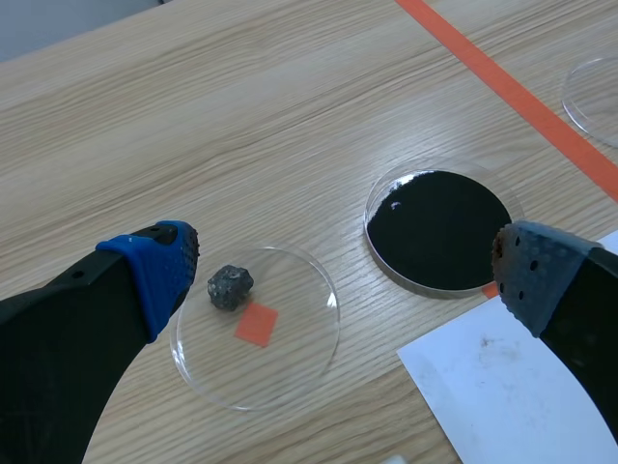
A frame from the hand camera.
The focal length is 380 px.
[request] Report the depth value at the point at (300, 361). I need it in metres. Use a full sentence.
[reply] The depth of the point at (300, 361) is 0.194 meters.
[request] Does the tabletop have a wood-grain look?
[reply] Yes, it does.
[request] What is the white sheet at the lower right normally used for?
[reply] It looks like paper, which is normally used for writing, drawing or printing on.
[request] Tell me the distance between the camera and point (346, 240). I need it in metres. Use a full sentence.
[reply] From the lens, point (346, 240) is about 0.225 meters away.
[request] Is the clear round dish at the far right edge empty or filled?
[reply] The part of it that's in view looks empty.
